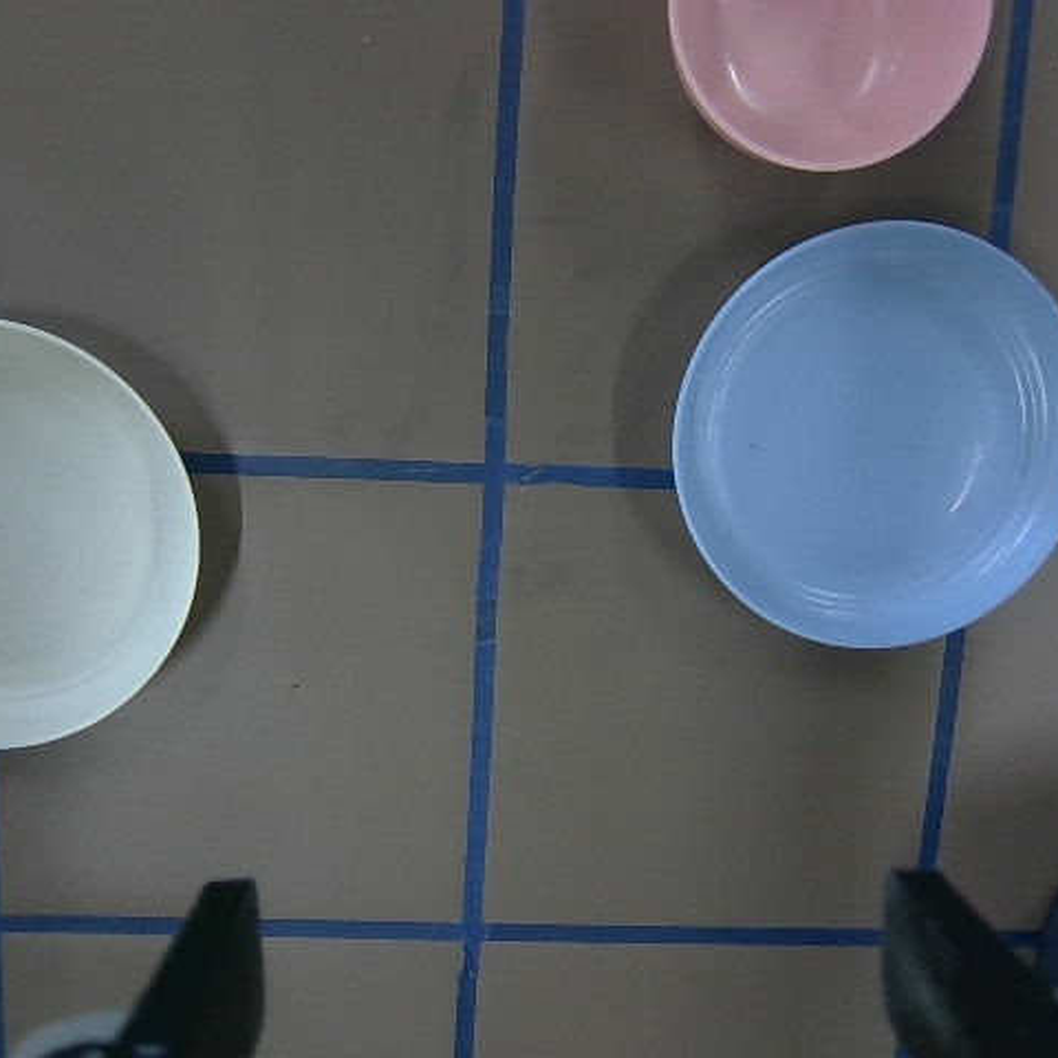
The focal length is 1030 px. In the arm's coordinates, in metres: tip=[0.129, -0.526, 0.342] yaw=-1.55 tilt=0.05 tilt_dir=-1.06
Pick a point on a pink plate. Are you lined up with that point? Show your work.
Pink plate: at (810, 82)
Spot straight below the gripper: (486, 584)
Error right in the picture ≈ 0.154 m
Error up in the picture ≈ 0.230 m
Picture right, in the arm's axes = (cos(yaw), sin(yaw)) = (cos(-1.55), sin(-1.55)) = (0.021, -1.000)
Picture up, in the arm's axes = (-sin(yaw), cos(yaw)) = (1.000, 0.021)
Move = error right × picture right + error up × picture up = 0.154 × (0.021, -1.000) + 0.230 × (1.000, 0.021) = (0.233, -0.149) m
New position = tip + move = (0.129, -0.526) + (0.233, -0.149) = (0.362, -0.675) m
Length of the move = √(0.233² + (-0.149)²) = 0.277 m
Lined up (within 0.02 m)? 0.277 ≥ 0.02, so no
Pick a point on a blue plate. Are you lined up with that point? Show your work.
Blue plate: at (884, 435)
Spot straight below the gripper: (486, 584)
Error right in the picture ≈ 0.195 m
Error up in the picture ≈ 0.068 m
Picture right, in the arm's axes = (cos(yaw), sin(yaw)) = (cos(-1.55), sin(-1.55)) = (0.021, -1.000)
Picture up, in the arm's axes = (-sin(yaw), cos(yaw)) = (1.000, 0.021)
Move = error right × picture right + error up × picture up = 0.195 × (0.021, -1.000) + 0.068 × (1.000, 0.021) = (0.072, -0.194) m
New position = tip + move = (0.129, -0.526) + (0.072, -0.194) = (0.201, -0.720) m
Length of the move = √(0.072² + (-0.194)²) = 0.207 m
Lined up (within 0.02 m)? 0.207 ≥ 0.02, so no
